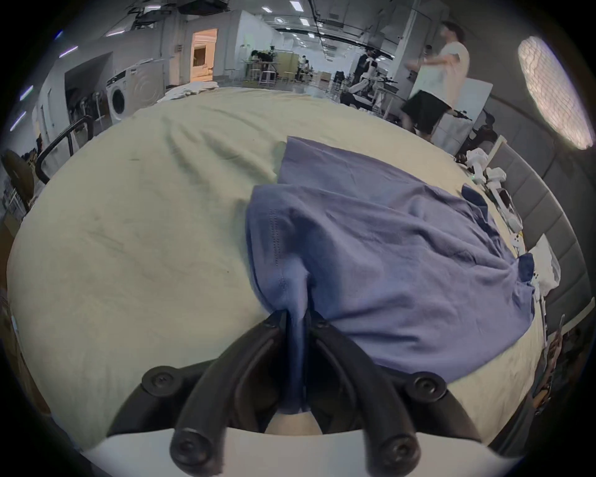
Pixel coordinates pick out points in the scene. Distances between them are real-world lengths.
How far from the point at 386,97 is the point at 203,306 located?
4.464 m

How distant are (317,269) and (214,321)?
0.248ft

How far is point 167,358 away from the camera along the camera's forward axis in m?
0.070

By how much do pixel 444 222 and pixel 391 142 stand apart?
1.054 ft

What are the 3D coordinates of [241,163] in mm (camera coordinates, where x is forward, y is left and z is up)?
(188, 67, 89)

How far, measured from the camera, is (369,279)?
12.1cm

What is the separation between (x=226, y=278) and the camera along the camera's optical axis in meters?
0.110

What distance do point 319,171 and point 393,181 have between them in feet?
0.371

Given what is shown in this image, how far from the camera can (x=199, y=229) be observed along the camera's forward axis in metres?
0.127

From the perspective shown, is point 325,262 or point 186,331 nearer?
point 186,331

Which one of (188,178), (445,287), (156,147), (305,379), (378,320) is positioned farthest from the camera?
(156,147)

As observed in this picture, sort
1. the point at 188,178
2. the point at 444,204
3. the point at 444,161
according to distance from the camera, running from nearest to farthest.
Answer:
the point at 188,178
the point at 444,204
the point at 444,161

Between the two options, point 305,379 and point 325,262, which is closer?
point 305,379

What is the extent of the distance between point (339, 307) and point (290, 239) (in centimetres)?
5.9

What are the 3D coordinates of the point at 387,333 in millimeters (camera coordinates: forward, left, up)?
(101, -62, -66)

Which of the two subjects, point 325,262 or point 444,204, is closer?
point 325,262

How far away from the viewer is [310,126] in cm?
31.6

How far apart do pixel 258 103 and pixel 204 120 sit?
20.7 centimetres

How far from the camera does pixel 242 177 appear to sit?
6.80 inches

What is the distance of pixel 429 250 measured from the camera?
0.155 meters

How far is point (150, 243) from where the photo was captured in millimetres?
110

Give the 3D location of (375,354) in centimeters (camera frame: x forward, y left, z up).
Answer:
(9.4, -5.1, -7.7)

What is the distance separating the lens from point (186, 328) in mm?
85
